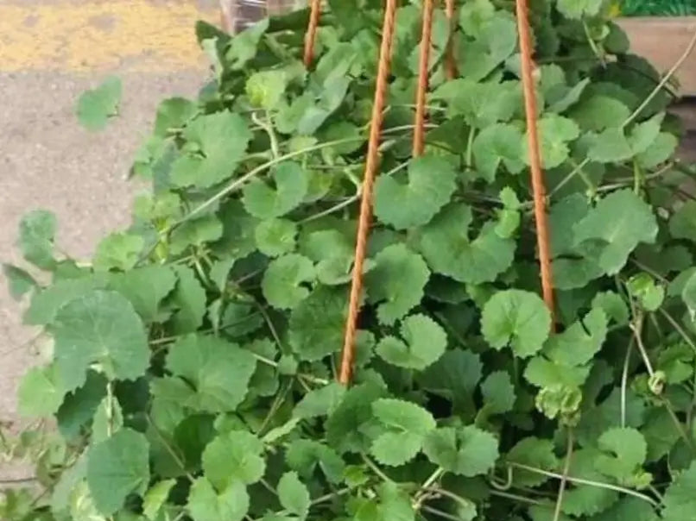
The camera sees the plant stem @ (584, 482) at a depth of 1.43 meters.
